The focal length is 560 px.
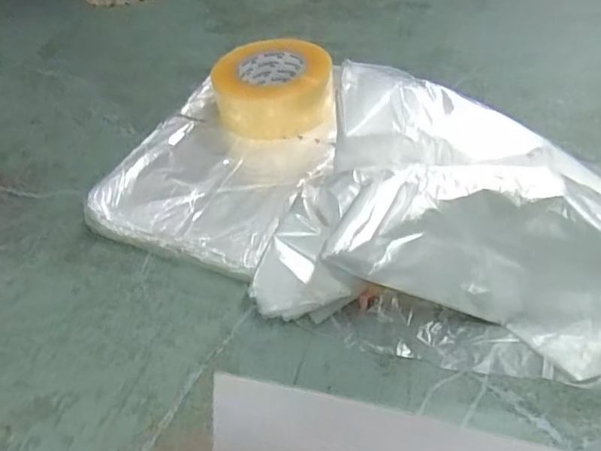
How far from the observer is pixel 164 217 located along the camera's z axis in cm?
54.2

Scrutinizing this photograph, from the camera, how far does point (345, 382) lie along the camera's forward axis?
434mm

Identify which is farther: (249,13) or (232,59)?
(249,13)

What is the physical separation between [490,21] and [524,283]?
0.566m

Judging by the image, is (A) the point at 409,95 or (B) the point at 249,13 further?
(B) the point at 249,13

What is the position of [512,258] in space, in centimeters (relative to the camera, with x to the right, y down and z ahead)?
(16.0, 2.5, 42.4)

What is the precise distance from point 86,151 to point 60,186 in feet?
0.223

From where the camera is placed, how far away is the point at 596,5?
84.4 centimetres

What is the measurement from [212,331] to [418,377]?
17.4 cm

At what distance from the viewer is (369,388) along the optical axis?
428mm

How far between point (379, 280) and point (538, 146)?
6.63 inches

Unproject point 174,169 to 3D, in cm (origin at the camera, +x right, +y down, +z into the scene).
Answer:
(-13.1, -5.8, 58.5)

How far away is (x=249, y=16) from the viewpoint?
93.5 cm

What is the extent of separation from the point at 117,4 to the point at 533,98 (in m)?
0.743

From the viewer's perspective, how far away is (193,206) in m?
0.550

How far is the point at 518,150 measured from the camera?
1.447ft

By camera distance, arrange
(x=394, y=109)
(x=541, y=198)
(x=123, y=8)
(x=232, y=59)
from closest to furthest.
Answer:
(x=541, y=198) < (x=394, y=109) < (x=232, y=59) < (x=123, y=8)

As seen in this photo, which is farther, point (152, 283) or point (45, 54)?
point (45, 54)

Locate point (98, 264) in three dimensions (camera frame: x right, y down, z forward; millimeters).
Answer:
(-198, 38, 548)

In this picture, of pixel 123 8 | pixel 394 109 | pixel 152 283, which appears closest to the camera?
pixel 394 109

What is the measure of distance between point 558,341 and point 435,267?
0.110m

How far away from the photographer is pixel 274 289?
460mm

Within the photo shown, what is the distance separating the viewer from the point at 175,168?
58.6 cm
